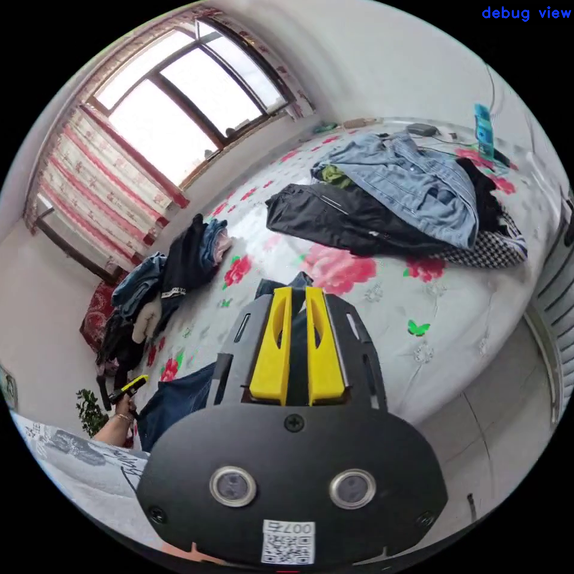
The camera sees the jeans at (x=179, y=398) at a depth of 39 cm.
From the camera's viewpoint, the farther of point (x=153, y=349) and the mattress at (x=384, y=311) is point (x=153, y=349).
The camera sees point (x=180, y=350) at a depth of 52 cm.
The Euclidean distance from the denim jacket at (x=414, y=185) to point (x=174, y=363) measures 89 cm.
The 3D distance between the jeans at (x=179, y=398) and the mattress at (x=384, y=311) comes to 59 cm.
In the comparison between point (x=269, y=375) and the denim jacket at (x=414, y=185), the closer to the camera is point (x=269, y=375).
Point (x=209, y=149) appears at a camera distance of 124 cm.
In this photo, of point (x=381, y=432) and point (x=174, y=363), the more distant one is point (x=174, y=363).
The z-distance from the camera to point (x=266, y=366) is 7 cm.
